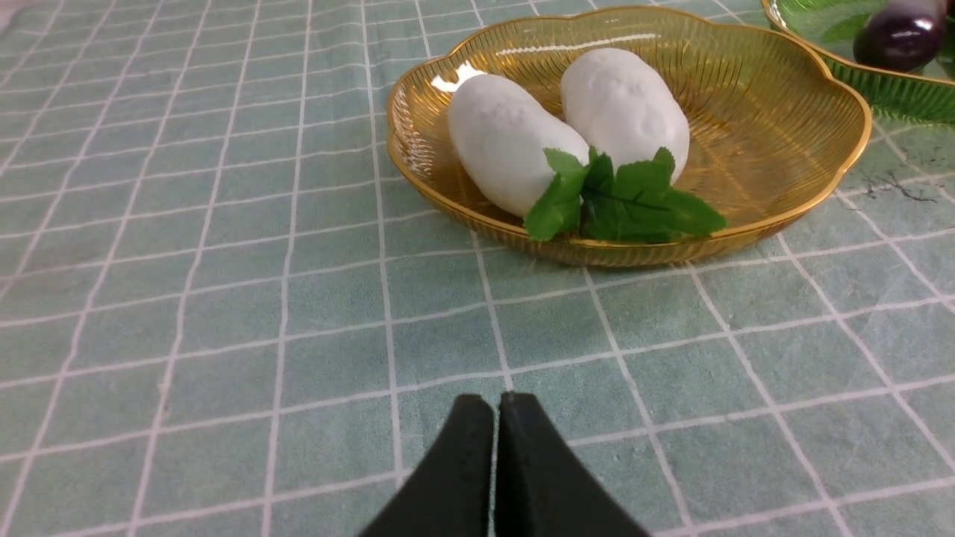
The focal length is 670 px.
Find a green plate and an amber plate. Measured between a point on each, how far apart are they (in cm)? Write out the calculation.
Green plate: pixel (913, 95), depth ~ 36.6 cm
Amber plate: pixel (780, 120), depth ~ 39.3 cm
Difference across the image ~ 6.1 cm
Depth difference = 39.3 - 36.6 = 2.7 cm
Total distance = sqrt(difference across the image**2 + depth difference**2) = sqrt(6.1**2 + 2.7**2) = 6.7 cm
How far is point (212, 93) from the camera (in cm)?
49.5
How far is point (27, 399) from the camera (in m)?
0.287
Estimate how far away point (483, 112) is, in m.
0.338
